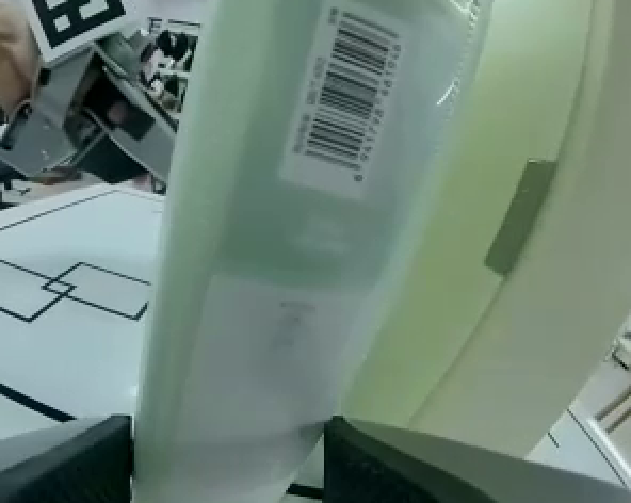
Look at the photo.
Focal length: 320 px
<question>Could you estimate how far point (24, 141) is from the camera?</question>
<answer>6.3in.</answer>
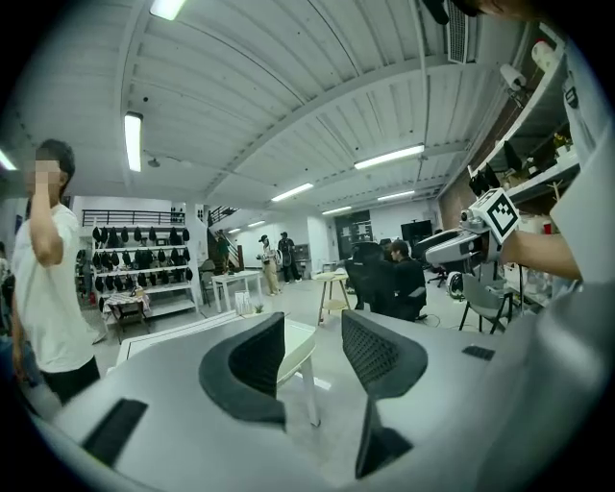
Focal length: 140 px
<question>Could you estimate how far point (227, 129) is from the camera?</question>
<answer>62.4in.</answer>
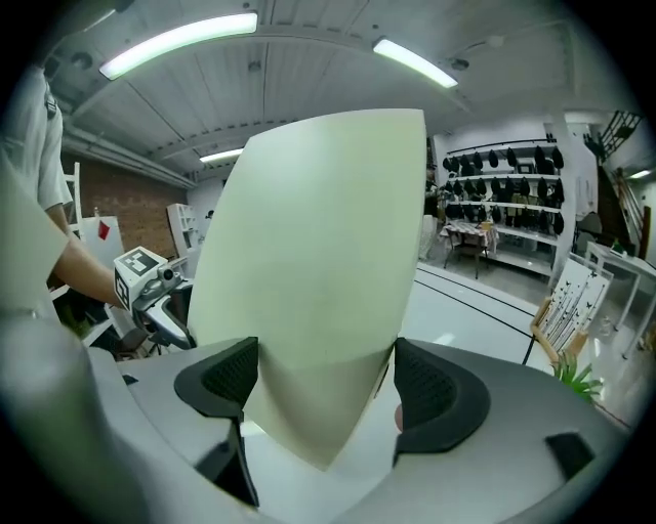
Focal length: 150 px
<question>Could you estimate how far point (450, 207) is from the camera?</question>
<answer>90.1in.</answer>
